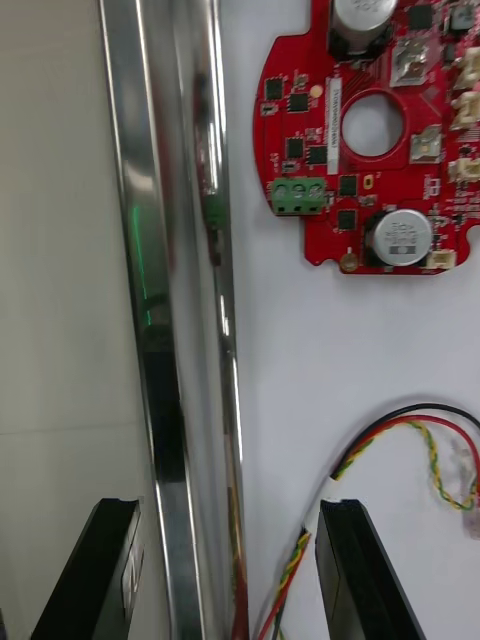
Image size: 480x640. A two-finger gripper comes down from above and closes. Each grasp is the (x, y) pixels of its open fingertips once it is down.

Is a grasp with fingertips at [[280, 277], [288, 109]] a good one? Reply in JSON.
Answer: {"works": true}

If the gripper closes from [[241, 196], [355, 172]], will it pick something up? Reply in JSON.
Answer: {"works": true}

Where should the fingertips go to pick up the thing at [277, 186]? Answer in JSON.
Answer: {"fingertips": [[296, 250], [299, 140]]}

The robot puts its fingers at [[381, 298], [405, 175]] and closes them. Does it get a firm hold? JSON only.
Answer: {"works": true}

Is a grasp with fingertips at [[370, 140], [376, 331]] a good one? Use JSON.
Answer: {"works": true}

